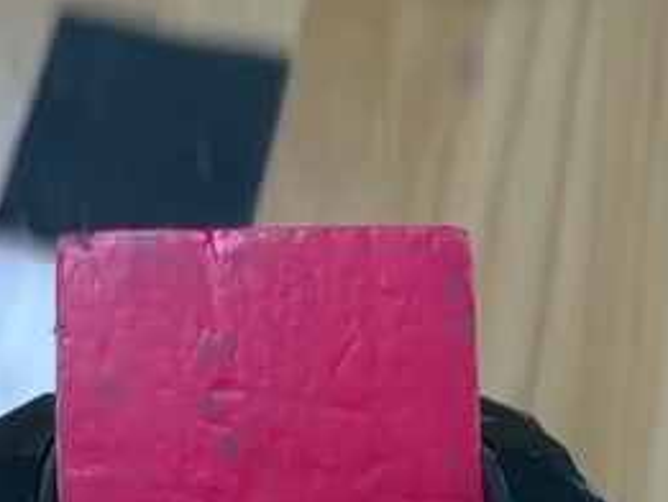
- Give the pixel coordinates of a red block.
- (270, 444)
